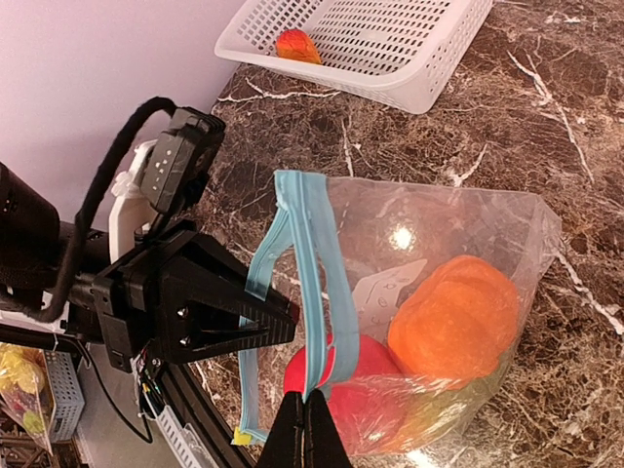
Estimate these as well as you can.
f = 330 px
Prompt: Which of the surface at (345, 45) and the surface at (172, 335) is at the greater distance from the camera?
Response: The surface at (345, 45)

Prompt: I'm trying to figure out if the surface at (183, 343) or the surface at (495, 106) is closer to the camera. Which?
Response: The surface at (183, 343)

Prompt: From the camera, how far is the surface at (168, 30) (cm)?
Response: 49.0 centimetres

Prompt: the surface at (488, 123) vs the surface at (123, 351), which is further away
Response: The surface at (488, 123)

